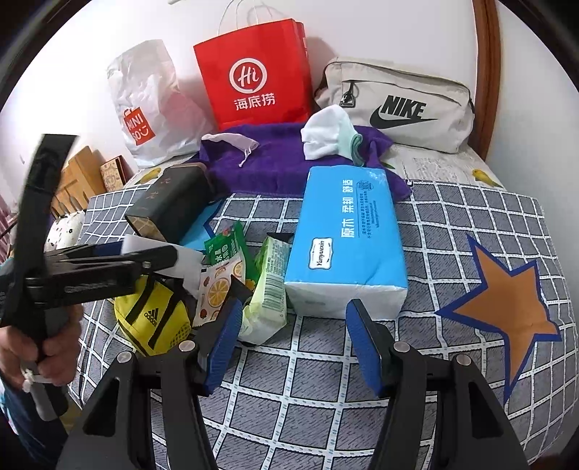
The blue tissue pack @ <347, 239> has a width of 84 mm.
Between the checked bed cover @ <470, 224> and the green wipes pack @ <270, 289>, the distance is 266 mm.
